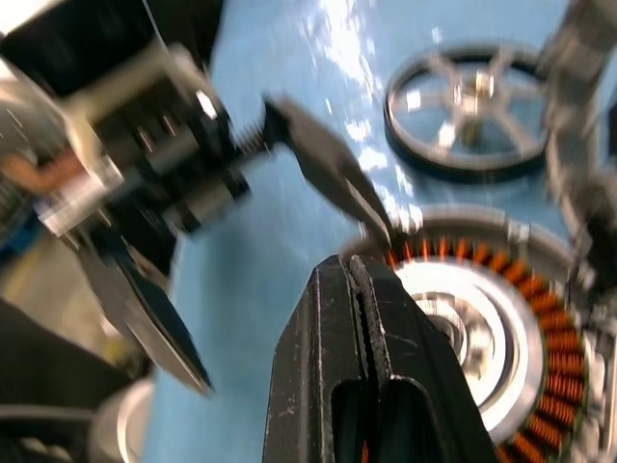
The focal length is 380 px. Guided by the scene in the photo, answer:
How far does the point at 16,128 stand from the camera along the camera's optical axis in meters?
0.231

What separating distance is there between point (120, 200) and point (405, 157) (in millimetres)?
122

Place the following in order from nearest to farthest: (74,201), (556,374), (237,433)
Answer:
(556,374) < (74,201) < (237,433)

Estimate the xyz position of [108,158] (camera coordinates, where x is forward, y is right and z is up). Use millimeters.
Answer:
(131, -68, 26)

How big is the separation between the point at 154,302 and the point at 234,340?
0.089 meters

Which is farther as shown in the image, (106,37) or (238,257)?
(238,257)

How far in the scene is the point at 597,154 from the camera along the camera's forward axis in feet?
0.295

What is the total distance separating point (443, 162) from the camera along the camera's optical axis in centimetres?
16.6

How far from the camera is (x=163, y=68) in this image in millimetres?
140

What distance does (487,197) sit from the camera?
0.573 ft

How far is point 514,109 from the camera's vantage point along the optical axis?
0.192m

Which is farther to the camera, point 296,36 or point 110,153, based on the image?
point 296,36

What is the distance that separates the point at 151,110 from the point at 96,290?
2.58 inches

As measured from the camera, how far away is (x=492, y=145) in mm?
192

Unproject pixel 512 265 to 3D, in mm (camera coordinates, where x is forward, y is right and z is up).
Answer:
(120, 65, -10)

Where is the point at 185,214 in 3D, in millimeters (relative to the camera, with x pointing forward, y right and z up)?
(156, -49, 8)

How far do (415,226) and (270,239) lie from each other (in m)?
0.111

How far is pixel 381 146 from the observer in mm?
227

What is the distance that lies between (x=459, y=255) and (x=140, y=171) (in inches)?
4.44

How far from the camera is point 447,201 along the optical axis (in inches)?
7.28

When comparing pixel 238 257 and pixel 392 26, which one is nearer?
pixel 238 257

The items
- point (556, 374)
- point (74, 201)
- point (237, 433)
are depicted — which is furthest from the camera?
point (237, 433)

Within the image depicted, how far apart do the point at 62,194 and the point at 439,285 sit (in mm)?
130
